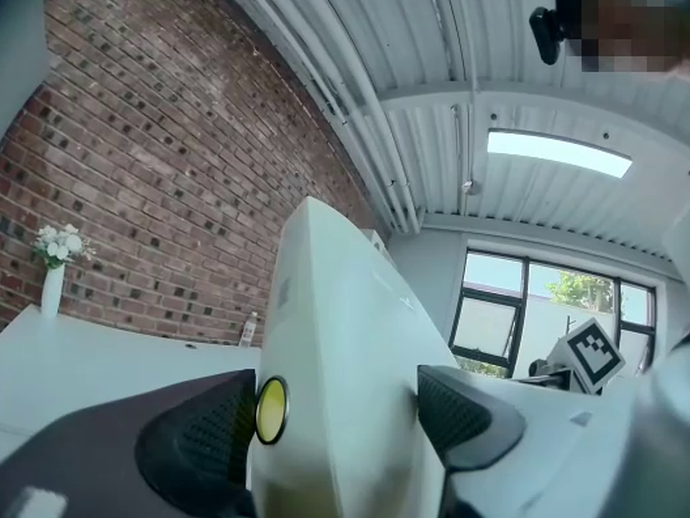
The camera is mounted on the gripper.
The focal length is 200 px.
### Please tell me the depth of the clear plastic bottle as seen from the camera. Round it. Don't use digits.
One hundred eleven centimetres.

